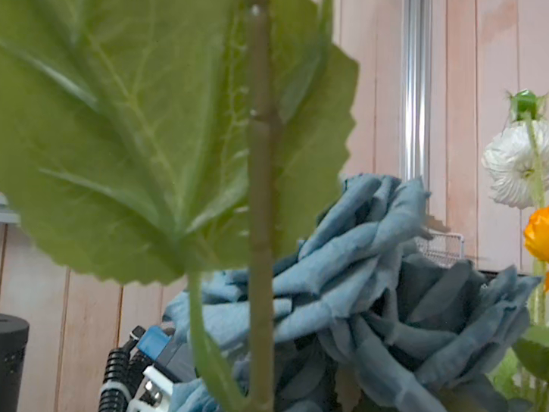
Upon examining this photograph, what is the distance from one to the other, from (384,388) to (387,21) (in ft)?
2.64

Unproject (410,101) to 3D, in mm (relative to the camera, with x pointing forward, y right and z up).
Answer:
(852, 226, 166)

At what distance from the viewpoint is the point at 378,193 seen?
0.548 ft

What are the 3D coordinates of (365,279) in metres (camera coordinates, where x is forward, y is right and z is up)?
(0.153, 0.026, -0.020)

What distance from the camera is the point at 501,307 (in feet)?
0.56

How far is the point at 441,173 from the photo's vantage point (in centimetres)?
82.3

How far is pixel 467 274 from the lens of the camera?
0.583ft

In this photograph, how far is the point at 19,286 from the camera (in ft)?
1.94

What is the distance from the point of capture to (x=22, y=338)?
0.22 metres

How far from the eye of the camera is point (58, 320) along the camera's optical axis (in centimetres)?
61.1

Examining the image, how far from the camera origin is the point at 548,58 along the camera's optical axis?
67.7 centimetres

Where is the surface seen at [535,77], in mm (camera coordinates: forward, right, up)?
(691, 353, 165)

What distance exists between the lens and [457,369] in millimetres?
165
